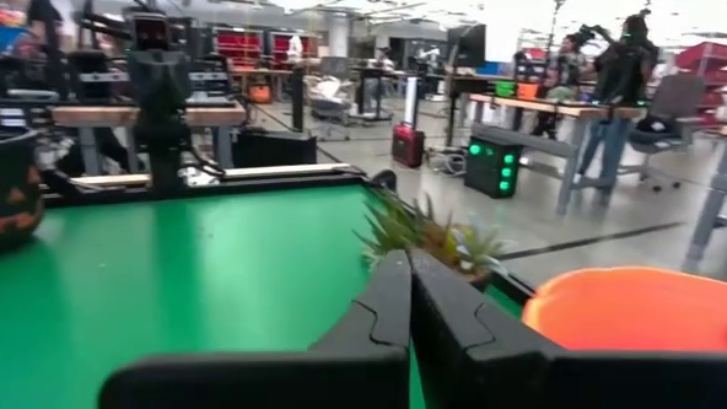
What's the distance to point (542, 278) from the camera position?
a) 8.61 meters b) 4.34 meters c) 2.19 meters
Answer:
c) 2.19 meters
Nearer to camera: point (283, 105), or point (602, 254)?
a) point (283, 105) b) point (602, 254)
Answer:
b) point (602, 254)
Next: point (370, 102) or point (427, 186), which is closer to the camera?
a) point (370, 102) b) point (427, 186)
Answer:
b) point (427, 186)
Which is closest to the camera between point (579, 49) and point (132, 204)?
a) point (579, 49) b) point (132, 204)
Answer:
b) point (132, 204)
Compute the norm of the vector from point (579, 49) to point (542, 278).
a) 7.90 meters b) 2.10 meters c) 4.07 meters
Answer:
b) 2.10 meters
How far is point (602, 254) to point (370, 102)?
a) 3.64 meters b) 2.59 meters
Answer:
a) 3.64 meters
